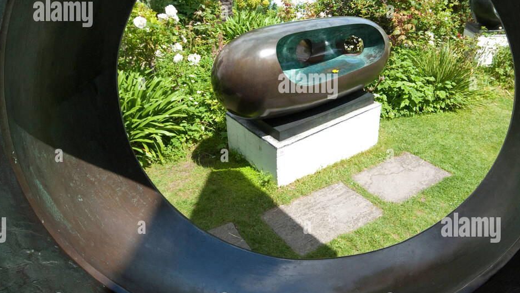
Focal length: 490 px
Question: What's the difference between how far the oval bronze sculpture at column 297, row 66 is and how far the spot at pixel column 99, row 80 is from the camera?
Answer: approximately 2.07 m

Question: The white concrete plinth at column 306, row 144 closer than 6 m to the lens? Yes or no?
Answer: yes

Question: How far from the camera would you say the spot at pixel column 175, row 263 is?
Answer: approximately 1.84 m

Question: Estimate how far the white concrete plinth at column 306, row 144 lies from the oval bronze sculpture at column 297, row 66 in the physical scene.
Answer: approximately 0.65 m

